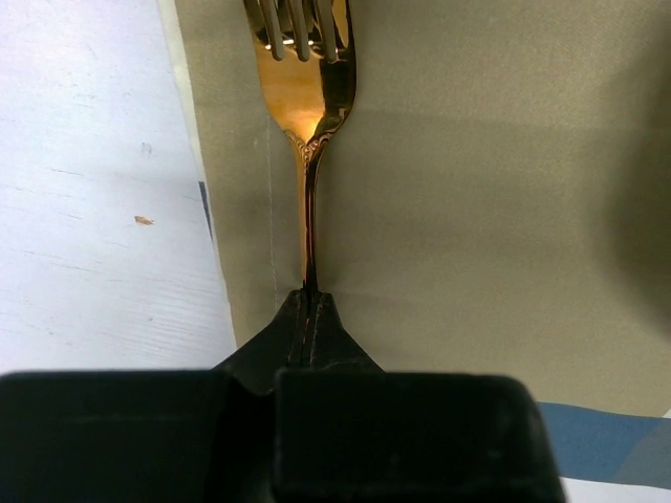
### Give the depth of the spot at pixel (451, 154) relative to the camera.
4.6 inches

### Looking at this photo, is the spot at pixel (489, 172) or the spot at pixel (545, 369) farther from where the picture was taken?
The spot at pixel (545, 369)

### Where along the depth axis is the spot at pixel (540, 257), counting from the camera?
5.2 inches

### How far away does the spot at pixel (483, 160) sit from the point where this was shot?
4.6 inches

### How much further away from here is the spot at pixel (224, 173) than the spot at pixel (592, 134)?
0.9 inches

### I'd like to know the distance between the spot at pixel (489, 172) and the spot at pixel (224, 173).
3.1 inches

